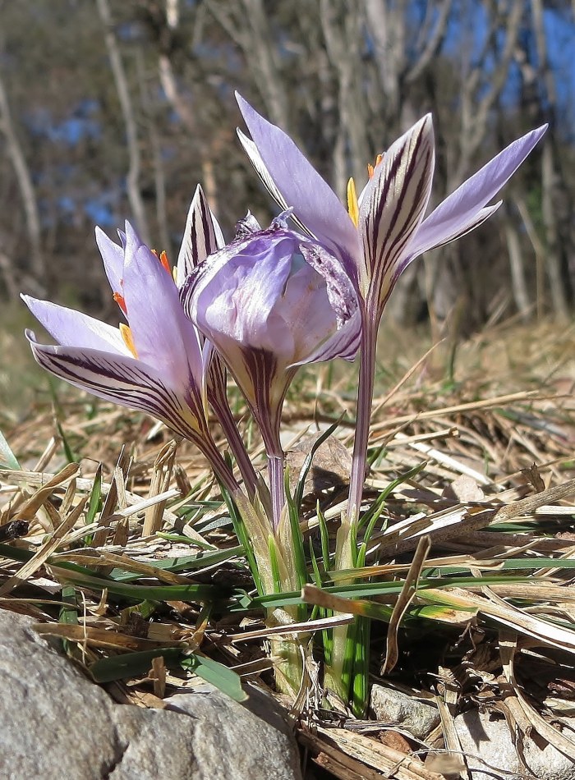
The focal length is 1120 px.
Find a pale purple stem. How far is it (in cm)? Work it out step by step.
Location: (362, 415)
Endpoints: (354, 521), (370, 318)
Span in the image = sqrt((370 - 354)^2 + (521 - 318)^2) = 204 px
Real span: about 4.3 cm
Distance from the camera = focal length * real span / span in the image = 1120 * 4.3 / 204 = 23.6 cm
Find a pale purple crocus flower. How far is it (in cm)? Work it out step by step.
Location: (378, 227)
Endpoints: (355, 519), (414, 125)
Span in the image = sqrt((414 - 355)^2 + (519 - 125)^2) = 398 px
Real span: about 8.0 cm
Distance from the camera = focal length * real span / span in the image = 1120 * 8.0 / 398 = 22.5 cm
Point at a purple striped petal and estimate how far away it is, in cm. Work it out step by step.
Location: (395, 208)
Endpoints: (365, 296), (428, 114)
Span in the image = sqrt((428 - 365)^2 + (296 - 114)^2) = 193 px
Real span: about 3.9 cm
Distance from the camera = focal length * real span / span in the image = 1120 * 3.9 / 193 = 22.6 cm
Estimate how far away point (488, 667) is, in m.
0.252
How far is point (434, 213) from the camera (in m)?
0.225
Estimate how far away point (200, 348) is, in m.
0.233
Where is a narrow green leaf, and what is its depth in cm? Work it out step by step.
Location: (217, 676)
Endpoints: (186, 658), (247, 695)
Span in the image = sqrt((247 - 186)^2 + (695 - 658)^2) = 71 px
Real span: about 1.4 cm
Distance from the camera = focal length * real span / span in the image = 1120 * 1.4 / 71 = 22.1 cm
